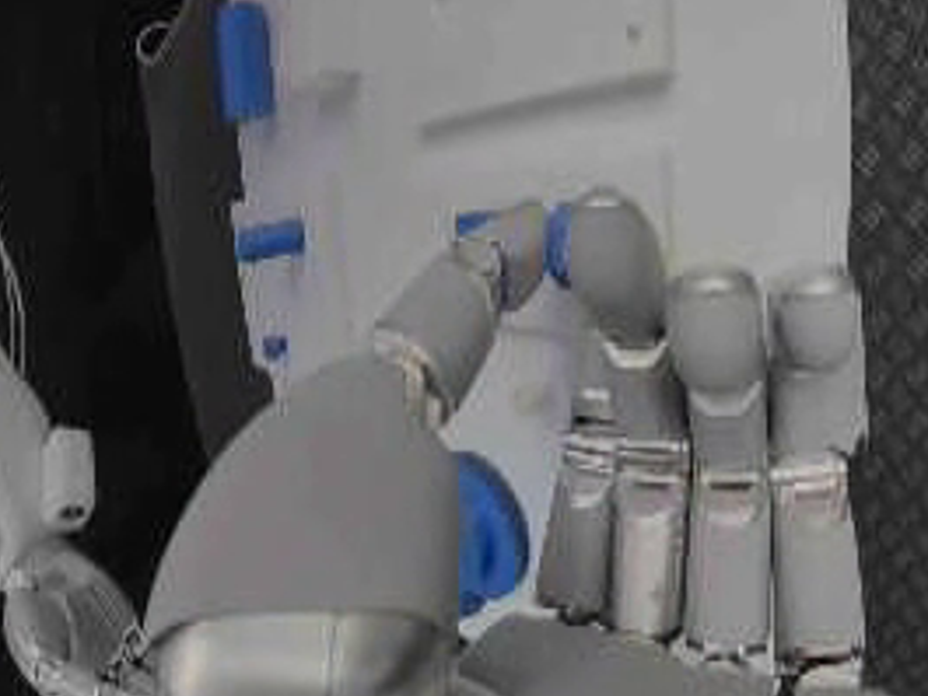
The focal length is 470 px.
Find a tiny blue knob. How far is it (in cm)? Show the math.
Position in the image: (243, 29)
Opposite edges: (246, 5), (246, 120)
Apparent size = 120 - 5 = 115 px
True size ~ 6.0 cm
Depth = focal length * true size / apparent size = 470 * 6.0 / 115 = 24.5 cm
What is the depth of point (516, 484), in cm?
20.1
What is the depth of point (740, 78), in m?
0.116
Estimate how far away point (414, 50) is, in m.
0.179
